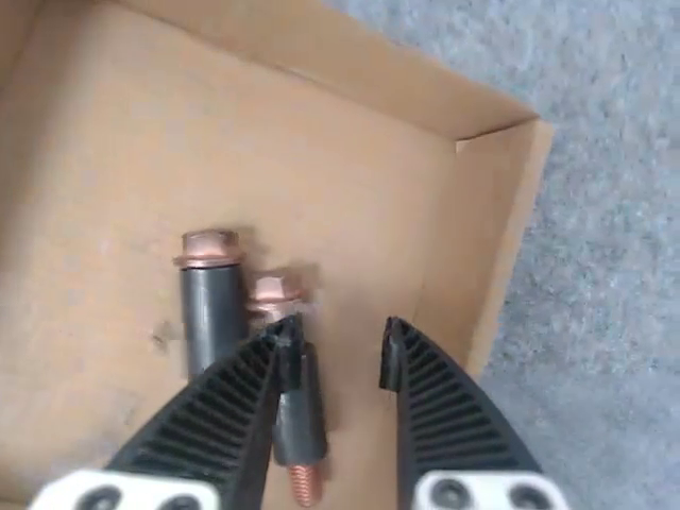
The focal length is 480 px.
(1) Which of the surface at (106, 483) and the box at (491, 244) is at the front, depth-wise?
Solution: The surface at (106, 483)
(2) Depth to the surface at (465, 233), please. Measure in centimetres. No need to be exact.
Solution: About 15 centimetres
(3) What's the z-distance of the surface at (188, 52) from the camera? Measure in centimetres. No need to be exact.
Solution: About 15 centimetres
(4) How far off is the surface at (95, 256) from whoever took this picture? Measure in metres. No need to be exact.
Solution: About 0.14 metres
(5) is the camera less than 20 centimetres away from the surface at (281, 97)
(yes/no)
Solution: Yes
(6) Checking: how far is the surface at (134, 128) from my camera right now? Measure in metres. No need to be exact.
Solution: About 0.15 metres
